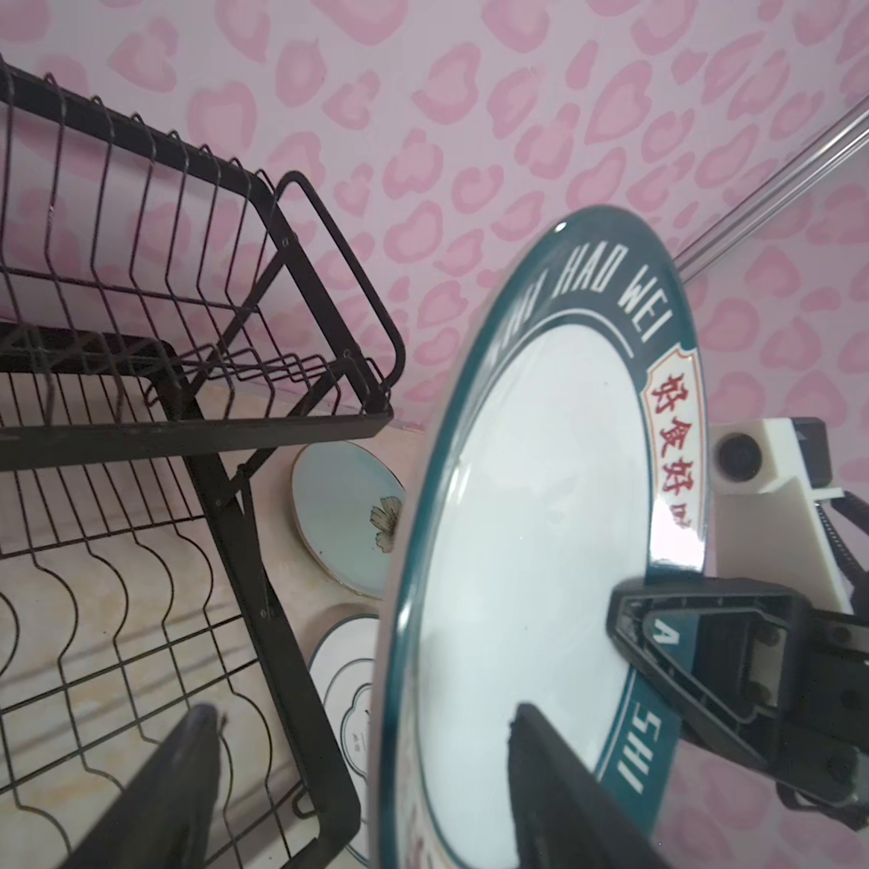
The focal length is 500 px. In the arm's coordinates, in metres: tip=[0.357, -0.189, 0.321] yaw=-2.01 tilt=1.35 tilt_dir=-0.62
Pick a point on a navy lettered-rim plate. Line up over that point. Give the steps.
Navy lettered-rim plate: pixel (554, 507)
Where the gripper would land: (363, 728)
Error right in the picture ≈ 0.062 m
Error up in the picture ≈ 0.069 m
Picture right, in the arm's axes = (cos(yaw), sin(yaw)) = (cos(-2.01), sin(-2.01)) = (-0.425, -0.905)
Picture up, in the arm's axes = (-sin(yaw), cos(yaw)) = (0.905, -0.425)
Move = error right × picture right + error up × picture up = 0.062 × (-0.425, -0.905) + 0.069 × (0.905, -0.425) = (0.036, -0.085) m
Target = tip + move = (0.357, -0.189) + (0.036, -0.085) = (0.393, -0.274) m
Distance to move = √(0.036² + (-0.085)²) = 0.092 m
Lined up already (within 0.02 m)? 0.092 ≥ 0.02, so no
